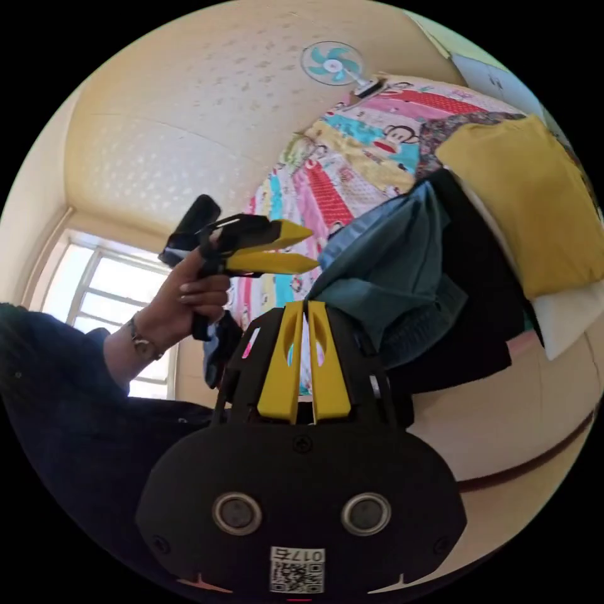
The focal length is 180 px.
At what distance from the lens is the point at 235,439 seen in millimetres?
47

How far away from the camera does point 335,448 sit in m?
0.04
